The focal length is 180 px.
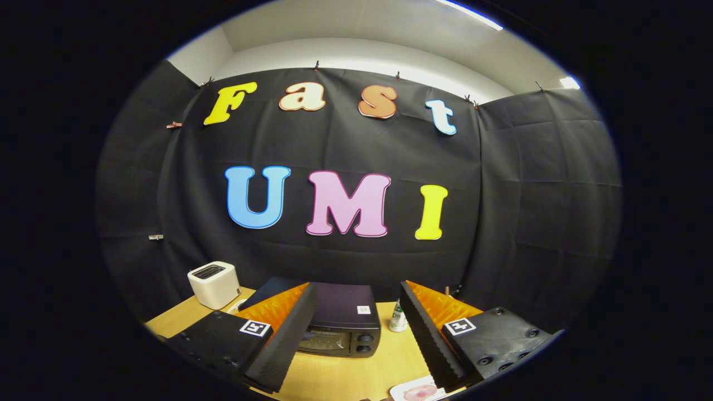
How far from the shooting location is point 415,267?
0.85m

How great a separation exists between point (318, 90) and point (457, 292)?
161.3 centimetres

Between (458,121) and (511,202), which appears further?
(458,121)

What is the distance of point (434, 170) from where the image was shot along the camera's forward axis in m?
0.88

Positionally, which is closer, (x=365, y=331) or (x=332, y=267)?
(x=365, y=331)

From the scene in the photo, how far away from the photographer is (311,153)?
2.529ft

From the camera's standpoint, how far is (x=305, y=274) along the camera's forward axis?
768 millimetres

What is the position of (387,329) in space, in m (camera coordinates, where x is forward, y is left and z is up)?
(0.502, -0.093, -0.492)

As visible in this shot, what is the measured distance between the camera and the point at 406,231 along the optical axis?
84.8 cm

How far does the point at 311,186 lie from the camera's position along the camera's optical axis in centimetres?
77.5

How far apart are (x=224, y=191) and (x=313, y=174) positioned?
46.2 centimetres

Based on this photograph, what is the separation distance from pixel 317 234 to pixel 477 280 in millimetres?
974

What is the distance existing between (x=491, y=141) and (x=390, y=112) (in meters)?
0.71

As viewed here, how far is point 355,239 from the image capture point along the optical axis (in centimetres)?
80.4

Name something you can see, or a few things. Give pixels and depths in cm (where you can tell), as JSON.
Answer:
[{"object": "white two-slot toaster", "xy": [214, 284]}, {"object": "wooden table", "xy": [340, 379]}, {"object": "green label", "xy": [398, 318], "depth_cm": 47.2}, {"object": "black toaster oven", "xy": [344, 322], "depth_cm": 33.0}, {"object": "white plate", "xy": [415, 392]}]

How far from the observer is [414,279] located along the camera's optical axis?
850 millimetres

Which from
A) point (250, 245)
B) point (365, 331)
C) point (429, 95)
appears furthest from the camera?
point (429, 95)

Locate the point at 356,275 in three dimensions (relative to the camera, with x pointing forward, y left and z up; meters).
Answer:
(0.802, 0.025, -0.362)
